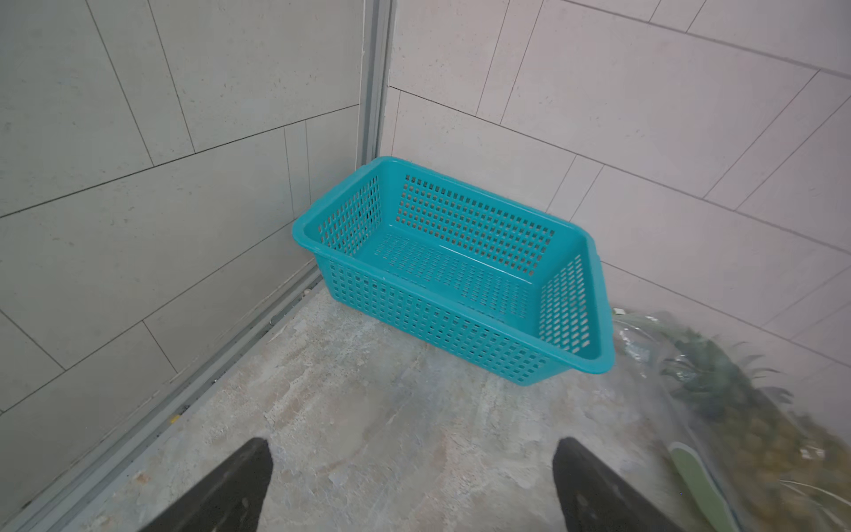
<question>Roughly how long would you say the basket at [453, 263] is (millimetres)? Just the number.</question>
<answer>341</answer>
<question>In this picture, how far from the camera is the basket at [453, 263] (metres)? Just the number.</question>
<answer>0.482</answer>
